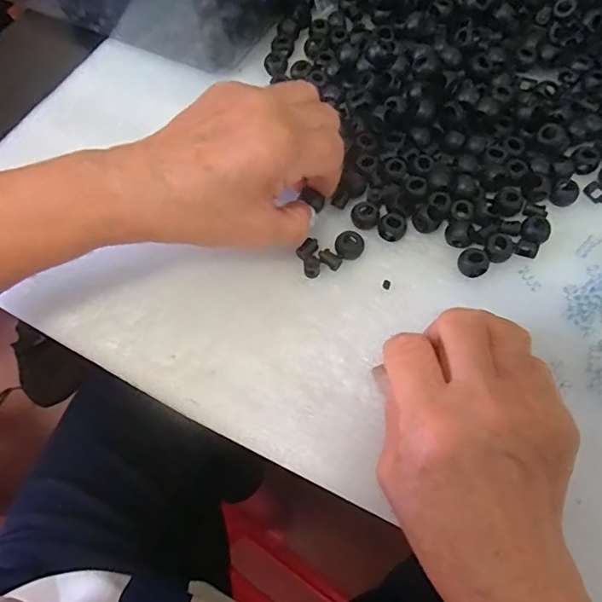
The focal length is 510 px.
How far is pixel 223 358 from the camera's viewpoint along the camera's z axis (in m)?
0.30

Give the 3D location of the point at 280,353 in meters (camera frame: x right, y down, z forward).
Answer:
(-0.012, 0.030, 0.294)

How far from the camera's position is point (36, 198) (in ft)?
0.77

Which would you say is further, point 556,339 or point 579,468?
point 556,339

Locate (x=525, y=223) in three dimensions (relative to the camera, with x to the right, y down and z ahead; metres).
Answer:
(0.138, -0.048, 0.314)

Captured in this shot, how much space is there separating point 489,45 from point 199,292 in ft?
0.87

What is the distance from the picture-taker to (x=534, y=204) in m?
0.32

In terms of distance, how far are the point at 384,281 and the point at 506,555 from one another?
0.516 feet

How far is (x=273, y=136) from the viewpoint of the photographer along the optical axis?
23.5cm

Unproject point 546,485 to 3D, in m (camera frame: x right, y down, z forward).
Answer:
(0.102, 0.076, 0.211)

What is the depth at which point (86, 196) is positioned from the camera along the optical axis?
23.7 cm

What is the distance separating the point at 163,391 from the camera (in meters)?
0.29

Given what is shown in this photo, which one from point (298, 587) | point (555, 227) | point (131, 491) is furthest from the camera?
point (298, 587)

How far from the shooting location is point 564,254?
31.0 cm

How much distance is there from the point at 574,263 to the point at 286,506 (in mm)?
823

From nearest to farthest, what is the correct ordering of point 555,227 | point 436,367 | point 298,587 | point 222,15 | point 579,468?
point 436,367 < point 579,468 < point 555,227 < point 222,15 < point 298,587

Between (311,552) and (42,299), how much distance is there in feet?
2.68

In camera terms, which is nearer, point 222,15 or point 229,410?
point 229,410

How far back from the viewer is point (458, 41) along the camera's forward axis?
0.36m

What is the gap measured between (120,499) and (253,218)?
1.166 ft

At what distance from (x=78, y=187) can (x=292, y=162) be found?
0.332ft

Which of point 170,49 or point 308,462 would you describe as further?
point 170,49

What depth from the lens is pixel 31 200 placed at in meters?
0.23
